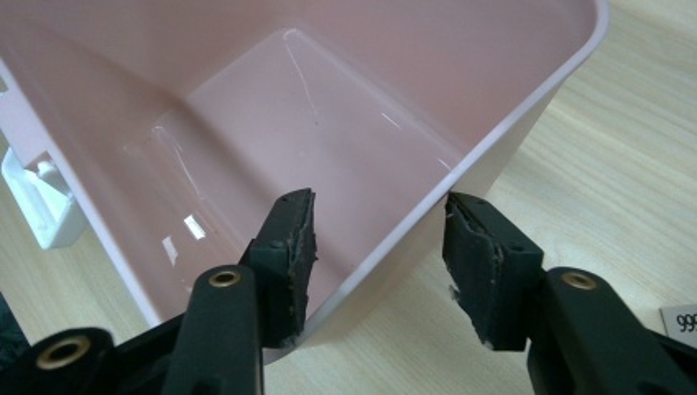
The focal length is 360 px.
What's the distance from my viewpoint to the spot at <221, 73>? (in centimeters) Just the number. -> 27.4
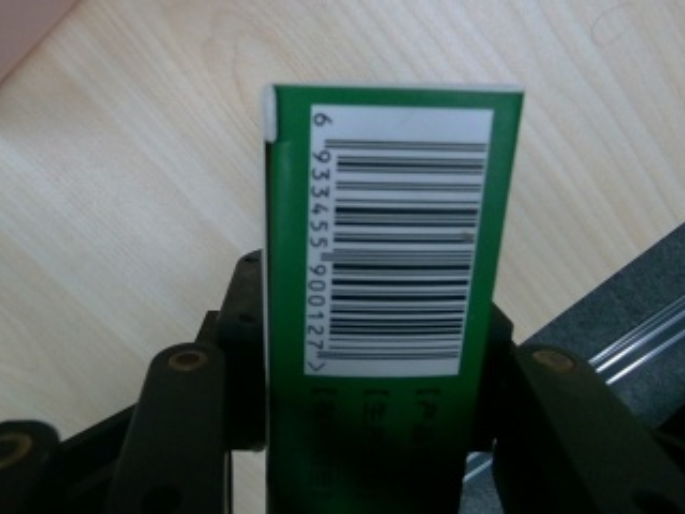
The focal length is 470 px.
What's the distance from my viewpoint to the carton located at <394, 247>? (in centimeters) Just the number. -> 6.5
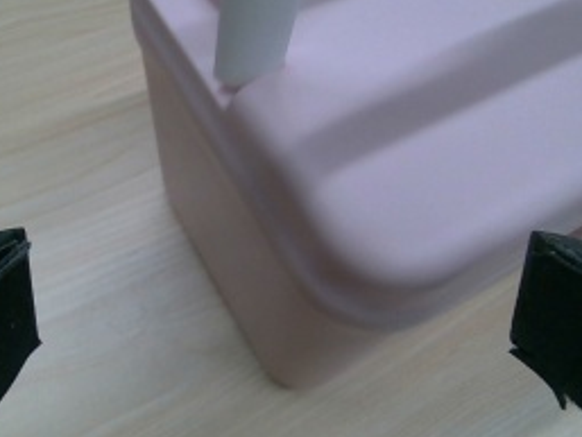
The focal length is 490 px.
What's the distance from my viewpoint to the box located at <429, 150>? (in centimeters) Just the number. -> 14.2
